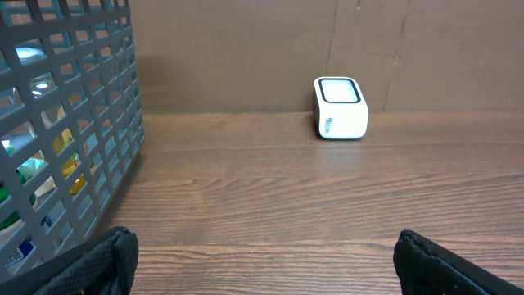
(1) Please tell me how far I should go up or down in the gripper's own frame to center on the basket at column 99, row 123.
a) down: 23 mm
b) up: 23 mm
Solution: a
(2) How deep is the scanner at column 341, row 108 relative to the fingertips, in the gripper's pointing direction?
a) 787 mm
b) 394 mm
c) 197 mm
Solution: b
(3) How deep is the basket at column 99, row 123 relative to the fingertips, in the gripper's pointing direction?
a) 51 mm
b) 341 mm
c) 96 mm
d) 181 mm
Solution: d
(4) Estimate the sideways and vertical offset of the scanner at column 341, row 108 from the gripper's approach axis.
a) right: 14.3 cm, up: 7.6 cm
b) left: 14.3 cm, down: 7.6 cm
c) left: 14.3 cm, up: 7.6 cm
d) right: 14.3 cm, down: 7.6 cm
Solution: d
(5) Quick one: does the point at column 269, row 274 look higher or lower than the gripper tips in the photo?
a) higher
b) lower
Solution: b
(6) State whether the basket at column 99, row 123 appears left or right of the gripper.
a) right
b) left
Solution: b
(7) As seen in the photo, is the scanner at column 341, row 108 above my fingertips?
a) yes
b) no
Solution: a
